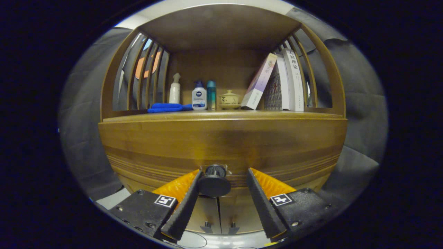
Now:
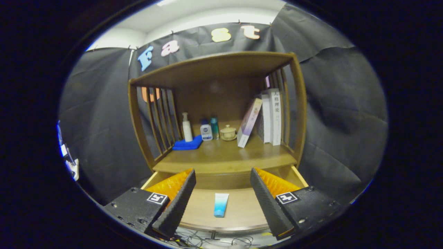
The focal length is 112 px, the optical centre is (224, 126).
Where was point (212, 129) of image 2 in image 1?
[208, 96]
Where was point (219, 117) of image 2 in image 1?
[218, 83]
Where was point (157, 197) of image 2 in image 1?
on the gripper
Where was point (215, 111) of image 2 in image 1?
[214, 77]
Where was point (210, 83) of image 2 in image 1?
[215, 53]
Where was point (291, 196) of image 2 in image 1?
on the gripper
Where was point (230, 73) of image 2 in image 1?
[236, 44]
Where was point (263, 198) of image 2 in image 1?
on the gripper
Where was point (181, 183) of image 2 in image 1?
on the gripper
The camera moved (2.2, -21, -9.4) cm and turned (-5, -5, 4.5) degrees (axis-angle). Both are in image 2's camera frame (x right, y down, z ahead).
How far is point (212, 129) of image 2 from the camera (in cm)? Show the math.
In image 1: (208, 96)
Lens distortion: too large to triangulate
Depth by eye ~ 53.3 cm
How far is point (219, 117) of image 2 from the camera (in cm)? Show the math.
In image 1: (218, 83)
Lens distortion: too large to triangulate
Depth by eye ~ 52.5 cm
